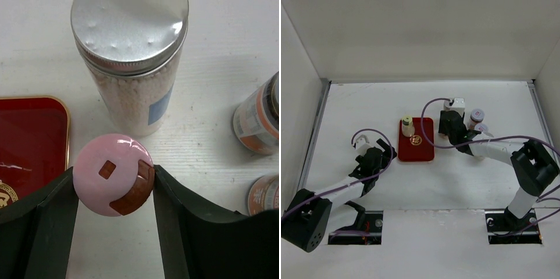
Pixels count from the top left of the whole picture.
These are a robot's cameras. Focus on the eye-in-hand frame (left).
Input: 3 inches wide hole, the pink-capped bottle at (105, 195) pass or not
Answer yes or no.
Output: yes
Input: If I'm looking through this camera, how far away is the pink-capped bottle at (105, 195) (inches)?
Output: 4.7 inches
